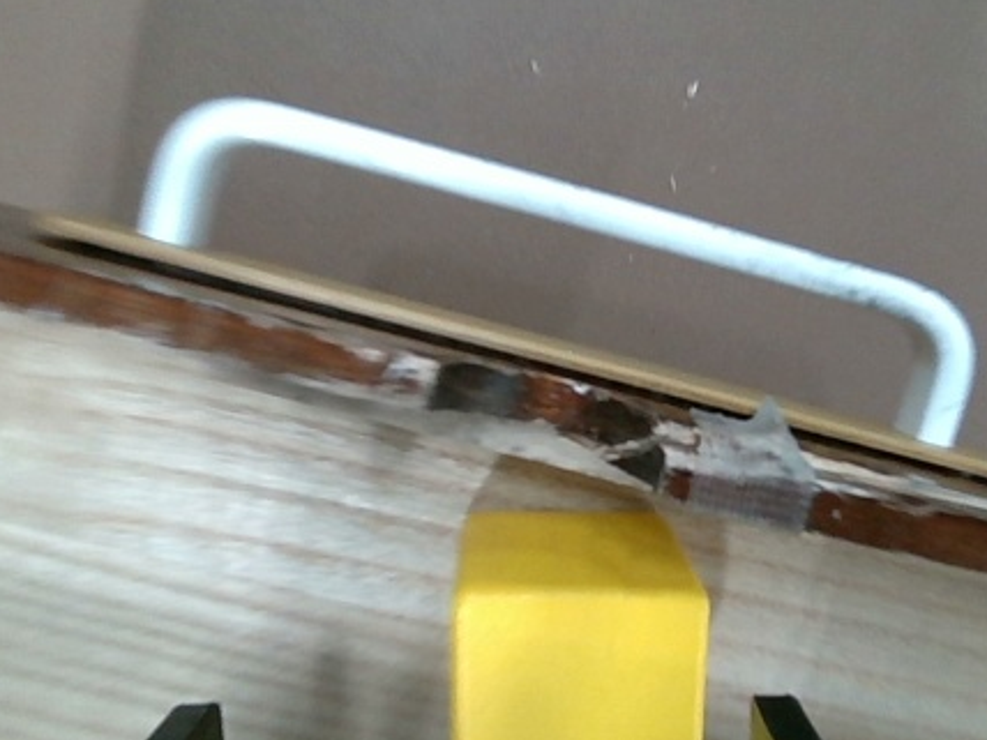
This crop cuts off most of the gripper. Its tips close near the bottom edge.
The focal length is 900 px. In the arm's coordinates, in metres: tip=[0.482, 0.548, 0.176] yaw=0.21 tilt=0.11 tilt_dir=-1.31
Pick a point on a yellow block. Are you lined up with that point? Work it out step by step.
Yellow block: at (577, 665)
Spot straight below the gripper: (491, 715)
Offset right in the image ≈ 0.016 m
Offset up in the image ≈ 0.016 m
Image right, in the arm's axes = (cos(yaw), sin(yaw)) = (cos(0.21), sin(0.21)) = (0.978, 0.208)
Image up, in the arm's axes = (-sin(yaw), cos(yaw)) = (-0.208, 0.978)
Move = offset right × image right + offset up × image up = 0.016 × (0.978, 0.208) + 0.016 × (-0.208, 0.978) = (0.012, 0.019) m
New position = tip + move = (0.482, 0.548) + (0.012, 0.019) = (0.494, 0.567) m
Distance to move = √(0.012² + 0.019²) = 0.022 m
Lined up (within 0.02 m)? 0.022 ≥ 0.02, so no
